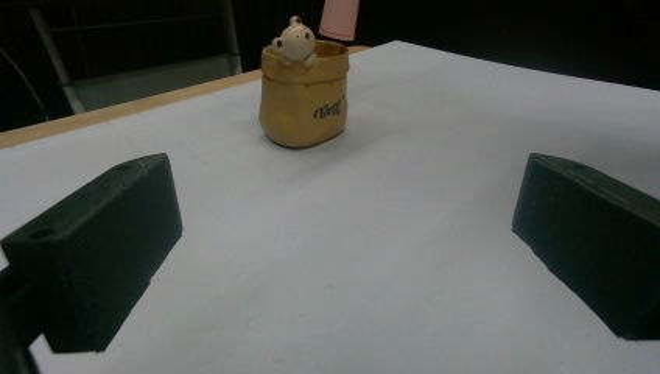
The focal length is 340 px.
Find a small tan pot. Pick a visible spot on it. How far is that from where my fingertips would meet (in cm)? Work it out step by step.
Where the fingertips would meet: at (345, 173), depth ~ 10.8 cm
Small tan pot: at (304, 108), depth ~ 28.4 cm
Forward = object depth - fingertip depth = 28.4 - 10.8 = 17.6 cm
Right of the fingertips ~ -2.7 cm
Down from the fingertips ~ -6.2 cm
Straight-line distance = sqrt(forward**2 + right**2 + down**2) = sqrt(17.6**2 + (-2.7)**2 + (-6.2)**2) = 18.9 cm
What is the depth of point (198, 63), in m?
1.731
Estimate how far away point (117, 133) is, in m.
0.333
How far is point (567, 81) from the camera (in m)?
0.478
